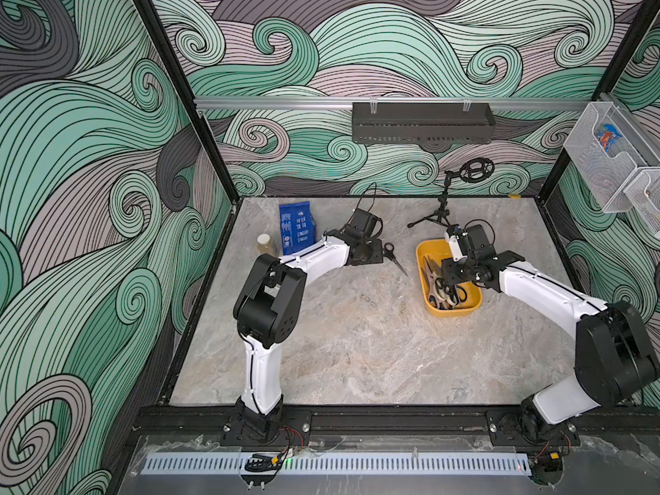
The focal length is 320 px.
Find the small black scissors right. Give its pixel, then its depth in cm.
(391, 256), 106.1 cm
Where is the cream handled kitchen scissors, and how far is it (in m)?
(430, 277), 0.989 m
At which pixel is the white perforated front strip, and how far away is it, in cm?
(157, 463), 70.8 cm
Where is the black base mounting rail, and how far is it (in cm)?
(157, 426), 75.8 cm
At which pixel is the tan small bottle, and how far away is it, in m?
(263, 240), 0.975 m
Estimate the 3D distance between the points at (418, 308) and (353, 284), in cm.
21.0
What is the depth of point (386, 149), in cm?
111.2
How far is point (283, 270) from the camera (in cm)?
56.3
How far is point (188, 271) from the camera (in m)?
0.985
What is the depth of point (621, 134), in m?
0.839
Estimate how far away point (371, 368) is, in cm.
83.9
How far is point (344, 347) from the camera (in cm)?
87.3
